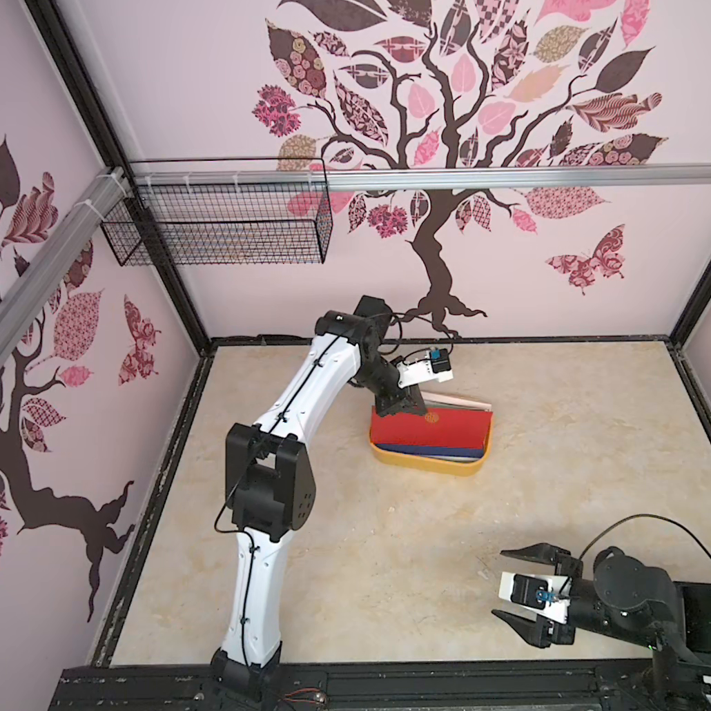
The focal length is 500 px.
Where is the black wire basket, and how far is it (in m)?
(143, 229), 1.001 m
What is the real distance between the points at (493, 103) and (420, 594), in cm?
85.9
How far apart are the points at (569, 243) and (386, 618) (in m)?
0.832
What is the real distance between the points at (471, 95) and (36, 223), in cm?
72.0
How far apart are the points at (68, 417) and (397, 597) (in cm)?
61.3
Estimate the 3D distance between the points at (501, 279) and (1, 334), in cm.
91.7
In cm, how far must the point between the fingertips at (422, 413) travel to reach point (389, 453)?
11.7
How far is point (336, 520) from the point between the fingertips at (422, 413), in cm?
26.4
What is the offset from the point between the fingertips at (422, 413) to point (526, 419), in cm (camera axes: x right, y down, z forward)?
22.9, 2.2, 17.8
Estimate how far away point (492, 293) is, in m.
1.197
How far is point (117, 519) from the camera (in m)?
0.933
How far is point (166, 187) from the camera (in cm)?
93.2
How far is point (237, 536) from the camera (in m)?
0.607
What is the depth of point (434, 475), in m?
0.994
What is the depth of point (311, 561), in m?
0.902
